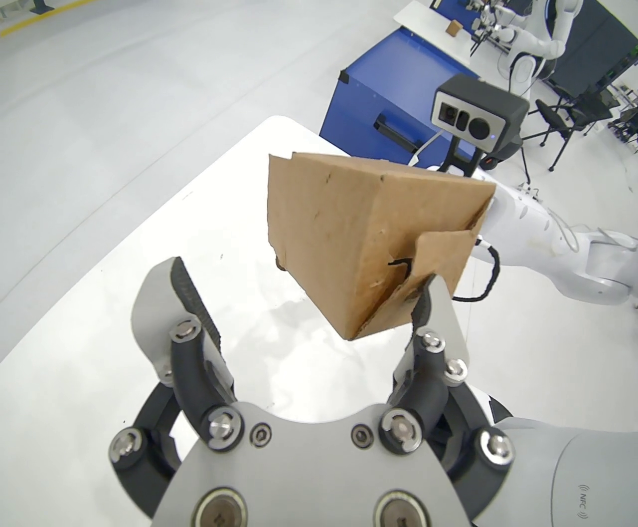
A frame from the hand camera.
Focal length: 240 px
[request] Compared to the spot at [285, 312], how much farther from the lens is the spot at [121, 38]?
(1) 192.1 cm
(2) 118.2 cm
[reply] 2
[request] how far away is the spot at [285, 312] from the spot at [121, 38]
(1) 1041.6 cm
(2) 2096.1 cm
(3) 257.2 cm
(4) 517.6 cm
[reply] 3
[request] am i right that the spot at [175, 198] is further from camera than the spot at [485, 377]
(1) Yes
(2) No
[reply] 2
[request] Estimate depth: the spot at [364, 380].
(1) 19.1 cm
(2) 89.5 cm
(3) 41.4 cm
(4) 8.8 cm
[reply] 3
